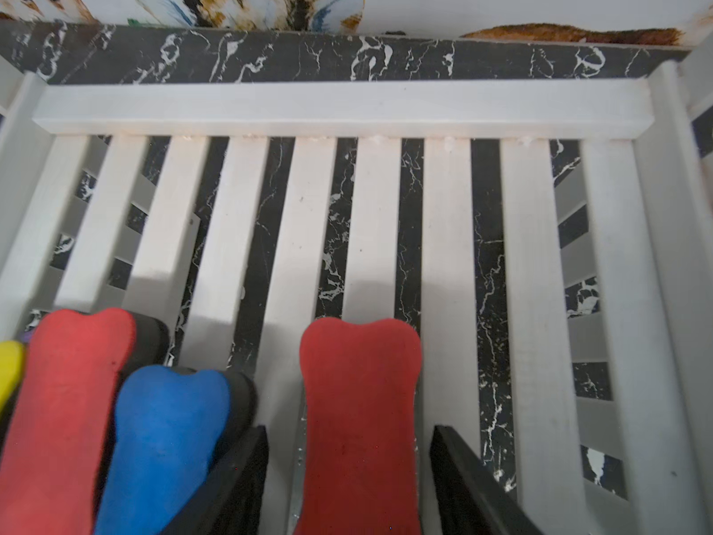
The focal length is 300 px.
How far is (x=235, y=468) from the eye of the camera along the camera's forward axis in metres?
0.073

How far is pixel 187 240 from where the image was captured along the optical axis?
135 millimetres

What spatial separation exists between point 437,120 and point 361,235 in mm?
57

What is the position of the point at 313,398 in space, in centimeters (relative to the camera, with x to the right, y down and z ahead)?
(-1.2, 3.5, 8.6)

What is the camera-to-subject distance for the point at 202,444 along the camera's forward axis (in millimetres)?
87

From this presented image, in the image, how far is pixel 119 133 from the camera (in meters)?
0.147

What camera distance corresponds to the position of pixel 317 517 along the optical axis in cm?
7.5

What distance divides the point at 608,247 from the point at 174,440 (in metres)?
0.160

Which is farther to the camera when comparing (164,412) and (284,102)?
(284,102)

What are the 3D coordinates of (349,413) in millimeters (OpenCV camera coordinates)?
(-2, 38, 83)

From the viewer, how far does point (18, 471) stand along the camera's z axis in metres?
0.088

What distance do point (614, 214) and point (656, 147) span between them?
0.091 feet

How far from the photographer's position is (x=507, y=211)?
0.124 meters

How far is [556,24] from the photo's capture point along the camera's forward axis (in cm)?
32.3

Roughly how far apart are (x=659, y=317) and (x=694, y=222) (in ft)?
0.102

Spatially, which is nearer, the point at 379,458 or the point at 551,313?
the point at 379,458

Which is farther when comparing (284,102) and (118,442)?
(284,102)

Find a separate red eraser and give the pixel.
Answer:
[359, 393]
